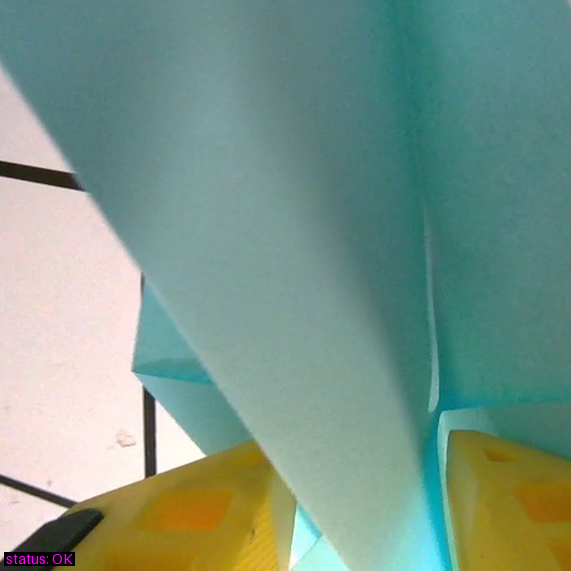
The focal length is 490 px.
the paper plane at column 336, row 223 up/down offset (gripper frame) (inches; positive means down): -2
